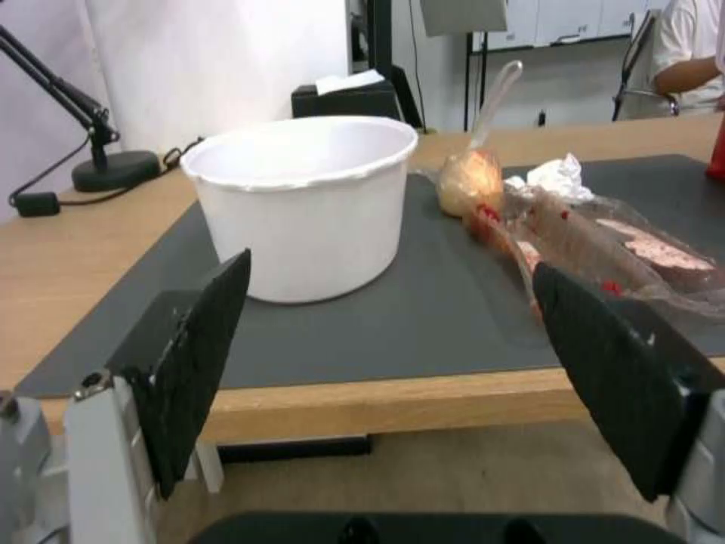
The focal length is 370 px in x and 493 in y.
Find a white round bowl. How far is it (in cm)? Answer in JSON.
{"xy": [306, 191], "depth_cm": 28.2}
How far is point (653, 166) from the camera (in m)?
0.561
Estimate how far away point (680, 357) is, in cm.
7.7
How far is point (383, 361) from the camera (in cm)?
27.6
